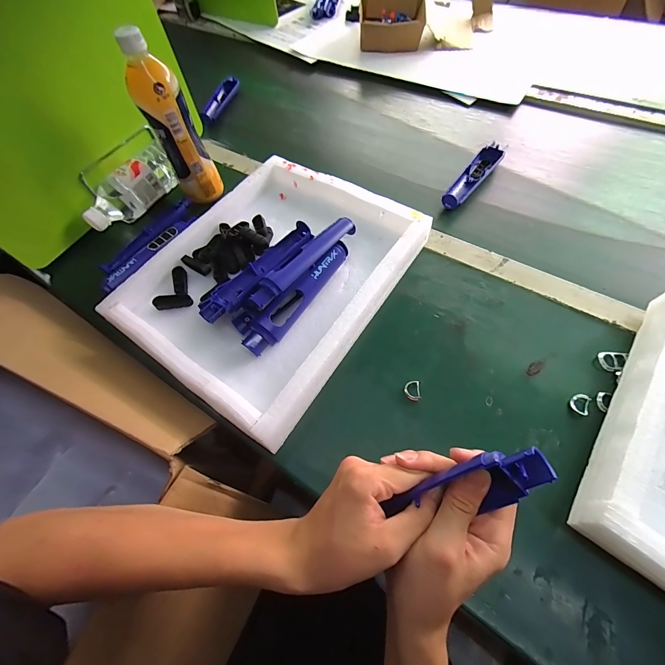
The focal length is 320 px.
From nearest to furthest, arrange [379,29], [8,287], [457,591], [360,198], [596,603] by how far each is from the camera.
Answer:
[457,591] → [596,603] → [360,198] → [8,287] → [379,29]

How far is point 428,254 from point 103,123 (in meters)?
0.75

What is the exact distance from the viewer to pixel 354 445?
346mm

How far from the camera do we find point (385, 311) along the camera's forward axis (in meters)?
0.41

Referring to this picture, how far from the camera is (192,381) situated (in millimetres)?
344

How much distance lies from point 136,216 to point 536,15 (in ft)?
3.44

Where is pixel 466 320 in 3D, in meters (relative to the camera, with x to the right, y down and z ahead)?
(0.168, -0.015, 0.398)

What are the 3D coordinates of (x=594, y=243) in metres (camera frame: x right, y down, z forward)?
(0.383, -0.130, 0.464)

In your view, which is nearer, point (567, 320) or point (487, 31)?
point (567, 320)

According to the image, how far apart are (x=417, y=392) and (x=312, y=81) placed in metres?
0.77

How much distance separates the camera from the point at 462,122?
610mm

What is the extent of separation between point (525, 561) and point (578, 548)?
49mm

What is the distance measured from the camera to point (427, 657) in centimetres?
21.3

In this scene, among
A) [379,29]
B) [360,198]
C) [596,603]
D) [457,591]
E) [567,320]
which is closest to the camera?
[457,591]

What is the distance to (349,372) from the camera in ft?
1.23

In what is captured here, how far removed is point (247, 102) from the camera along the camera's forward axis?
28.03 inches

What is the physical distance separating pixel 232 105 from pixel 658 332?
83.4 cm

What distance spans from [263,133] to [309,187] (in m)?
0.28

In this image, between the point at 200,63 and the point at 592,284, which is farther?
the point at 200,63

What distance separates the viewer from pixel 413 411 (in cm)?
34.9

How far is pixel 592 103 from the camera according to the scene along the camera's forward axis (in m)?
0.60

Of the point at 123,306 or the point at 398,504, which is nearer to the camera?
the point at 398,504

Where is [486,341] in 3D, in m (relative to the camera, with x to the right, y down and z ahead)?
(0.185, 0.011, 0.382)
